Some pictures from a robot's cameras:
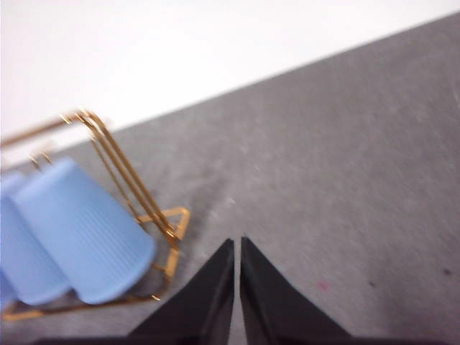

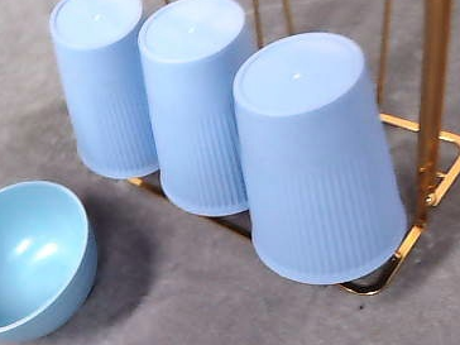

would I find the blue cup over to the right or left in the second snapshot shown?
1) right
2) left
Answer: 1) right
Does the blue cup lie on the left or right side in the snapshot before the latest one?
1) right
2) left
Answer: 2) left
